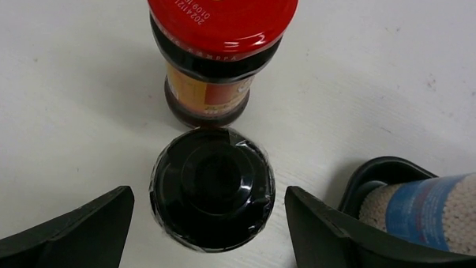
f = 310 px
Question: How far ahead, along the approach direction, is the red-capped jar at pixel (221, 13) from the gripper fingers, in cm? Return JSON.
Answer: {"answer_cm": 4.3}

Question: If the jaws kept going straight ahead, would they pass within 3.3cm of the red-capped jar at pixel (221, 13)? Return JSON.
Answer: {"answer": false}

